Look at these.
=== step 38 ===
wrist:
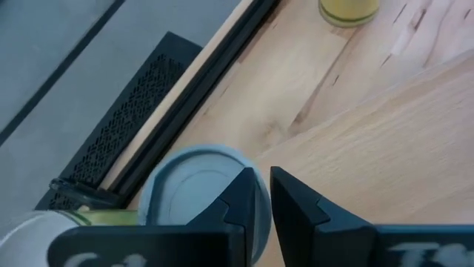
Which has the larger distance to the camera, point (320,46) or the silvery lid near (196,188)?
Point (320,46)

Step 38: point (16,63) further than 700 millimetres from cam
Yep

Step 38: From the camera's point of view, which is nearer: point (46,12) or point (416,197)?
Point (416,197)

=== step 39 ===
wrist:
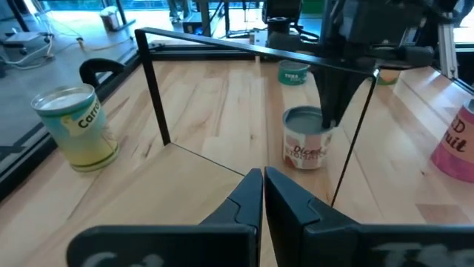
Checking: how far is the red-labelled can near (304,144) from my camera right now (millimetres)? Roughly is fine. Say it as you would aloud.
Two hundred ninety-one millimetres

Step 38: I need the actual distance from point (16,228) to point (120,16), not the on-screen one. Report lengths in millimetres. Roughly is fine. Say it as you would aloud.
One thousand seven hundred twenty-three millimetres

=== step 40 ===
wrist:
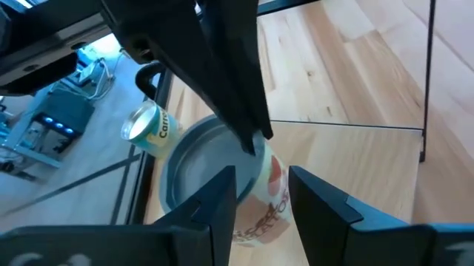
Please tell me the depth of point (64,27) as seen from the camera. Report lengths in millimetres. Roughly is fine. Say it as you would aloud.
Ninety millimetres

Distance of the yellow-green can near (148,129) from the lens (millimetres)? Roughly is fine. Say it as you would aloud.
Three hundred twenty-four millimetres

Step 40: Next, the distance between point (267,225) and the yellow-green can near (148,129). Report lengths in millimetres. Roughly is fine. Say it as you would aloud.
Two hundred forty-nine millimetres

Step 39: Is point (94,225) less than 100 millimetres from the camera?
Nope

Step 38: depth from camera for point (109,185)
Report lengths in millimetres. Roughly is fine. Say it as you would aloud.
Two hundred fifty-seven millimetres

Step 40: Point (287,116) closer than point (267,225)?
Nope

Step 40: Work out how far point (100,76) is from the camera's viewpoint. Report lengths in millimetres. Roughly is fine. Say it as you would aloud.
Three thousand five hundred sixty-three millimetres

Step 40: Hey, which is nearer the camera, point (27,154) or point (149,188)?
Point (149,188)

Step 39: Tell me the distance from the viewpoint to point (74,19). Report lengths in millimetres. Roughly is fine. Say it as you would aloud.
Four thousand forty-six millimetres

